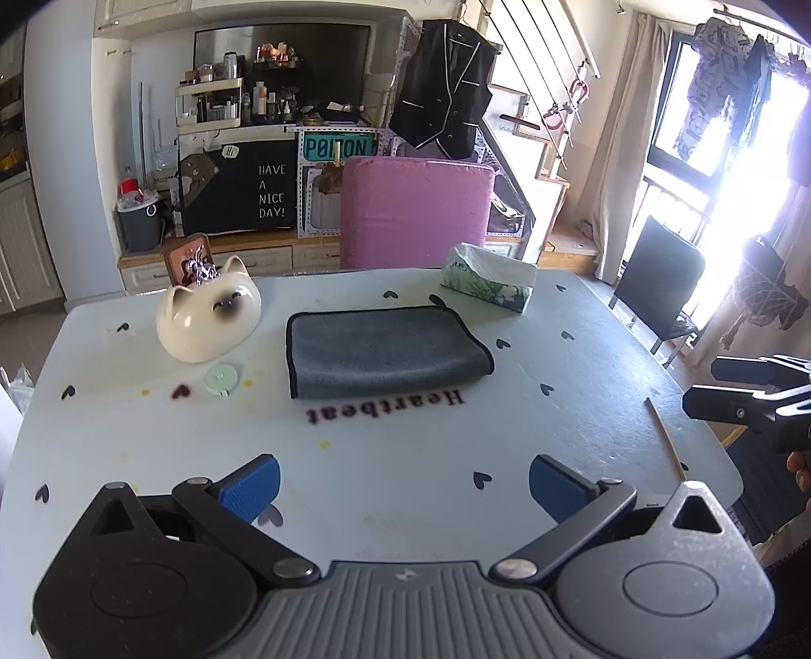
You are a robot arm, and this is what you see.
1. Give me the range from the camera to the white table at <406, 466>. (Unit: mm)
443 millimeters
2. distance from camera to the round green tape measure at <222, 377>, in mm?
487 millimeters
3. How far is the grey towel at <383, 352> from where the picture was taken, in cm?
56.6 centimeters
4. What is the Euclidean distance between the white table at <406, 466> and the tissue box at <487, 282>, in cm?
40.2 centimeters
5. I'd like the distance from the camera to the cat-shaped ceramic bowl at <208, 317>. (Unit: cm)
47.5 centimeters
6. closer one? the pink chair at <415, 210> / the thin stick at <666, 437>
The thin stick
